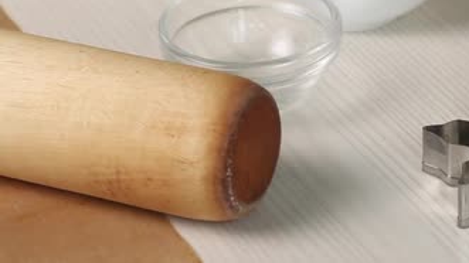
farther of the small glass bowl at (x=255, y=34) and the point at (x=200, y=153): The small glass bowl at (x=255, y=34).
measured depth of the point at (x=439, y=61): 809 mm.
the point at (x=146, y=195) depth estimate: 710 mm.
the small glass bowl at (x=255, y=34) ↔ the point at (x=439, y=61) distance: 68 mm.
